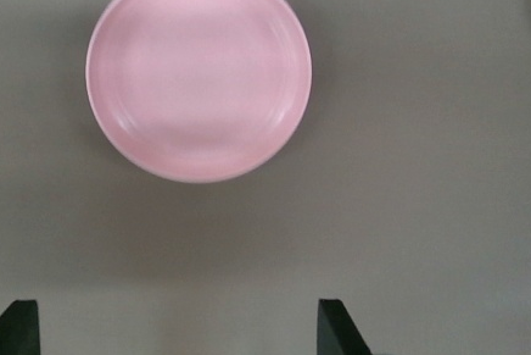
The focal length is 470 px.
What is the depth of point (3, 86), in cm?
43.3
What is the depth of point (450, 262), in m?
0.539
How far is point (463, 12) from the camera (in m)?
0.426
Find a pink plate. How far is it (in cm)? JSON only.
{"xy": [199, 59], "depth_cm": 42.8}
